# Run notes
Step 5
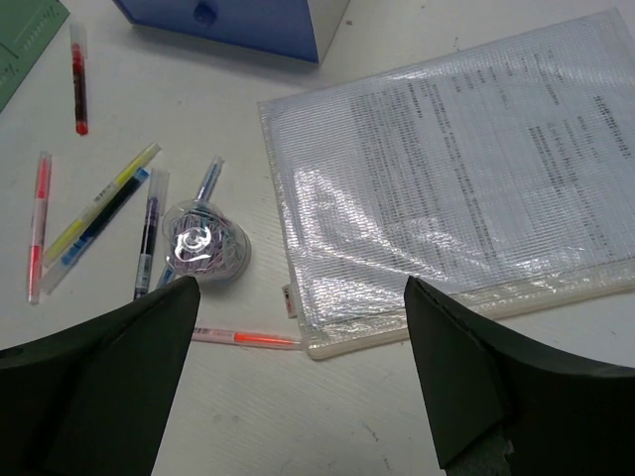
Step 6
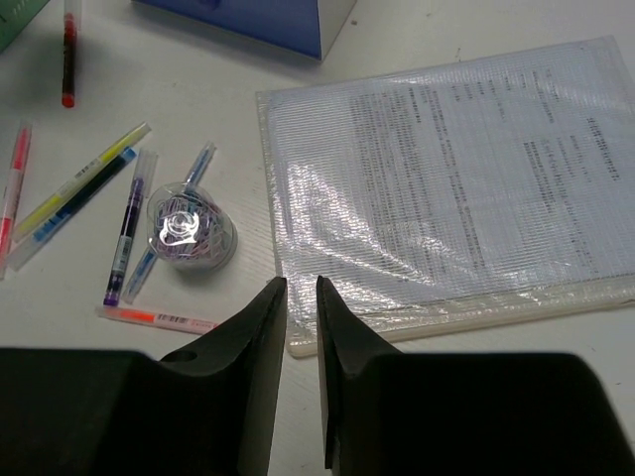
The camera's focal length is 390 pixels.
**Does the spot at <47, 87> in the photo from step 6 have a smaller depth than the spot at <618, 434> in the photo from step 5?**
no

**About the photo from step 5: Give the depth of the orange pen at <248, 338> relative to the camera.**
0.309 m

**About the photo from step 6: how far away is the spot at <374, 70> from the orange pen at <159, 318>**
0.290 m

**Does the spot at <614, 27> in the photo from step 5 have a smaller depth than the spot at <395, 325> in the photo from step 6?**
no

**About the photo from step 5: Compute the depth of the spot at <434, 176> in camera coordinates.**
0.325 m

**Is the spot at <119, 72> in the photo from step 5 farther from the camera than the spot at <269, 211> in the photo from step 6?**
yes

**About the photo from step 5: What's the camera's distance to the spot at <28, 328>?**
0.344 m

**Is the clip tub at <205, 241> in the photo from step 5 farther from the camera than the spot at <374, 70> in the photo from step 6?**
no

